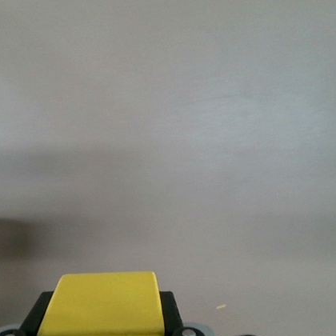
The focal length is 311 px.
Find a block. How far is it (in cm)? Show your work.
Position in the image: (106, 316)
Edges: (39, 327), (164, 327)
Size in pixels = 164 - 39 = 125 px
Real size ≈ 4.8 cm
Depth = focal length · real size / size in pixels = 311 · 4.8 / 125 = 11.9 cm
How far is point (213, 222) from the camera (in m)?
0.390
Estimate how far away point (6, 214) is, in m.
0.403
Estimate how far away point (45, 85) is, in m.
0.373
